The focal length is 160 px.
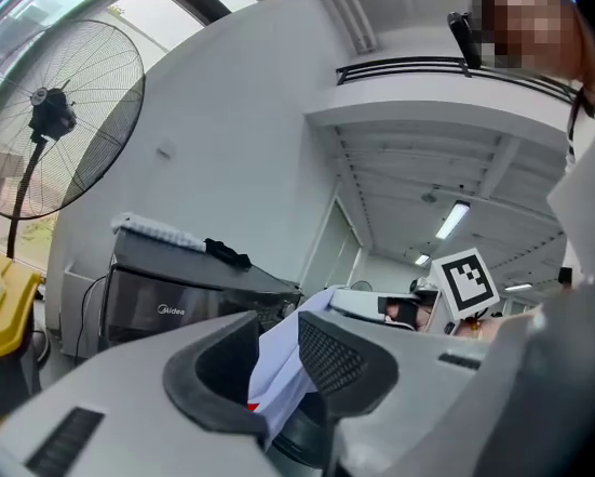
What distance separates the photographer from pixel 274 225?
5.215 ft

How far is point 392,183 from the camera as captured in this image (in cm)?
241.5

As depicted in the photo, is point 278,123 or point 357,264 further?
point 357,264

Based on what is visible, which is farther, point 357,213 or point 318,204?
point 357,213

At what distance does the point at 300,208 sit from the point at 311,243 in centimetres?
64.6

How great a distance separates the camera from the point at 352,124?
5.581ft

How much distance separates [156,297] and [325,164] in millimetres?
2264

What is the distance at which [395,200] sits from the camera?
2817 mm

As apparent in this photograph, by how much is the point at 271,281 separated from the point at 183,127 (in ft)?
3.253

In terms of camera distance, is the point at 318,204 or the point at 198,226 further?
the point at 318,204

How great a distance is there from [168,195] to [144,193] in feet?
0.471

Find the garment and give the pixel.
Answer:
(282,367)

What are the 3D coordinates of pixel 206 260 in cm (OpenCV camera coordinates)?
(-27.9, 6.9, 45.8)

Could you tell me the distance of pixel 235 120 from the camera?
3.111 ft

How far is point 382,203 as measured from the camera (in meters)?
3.120

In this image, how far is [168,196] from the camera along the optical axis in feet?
2.505

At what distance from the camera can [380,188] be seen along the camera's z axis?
2688 millimetres

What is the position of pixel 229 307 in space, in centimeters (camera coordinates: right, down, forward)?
(-14.5, 15.2, 32.1)
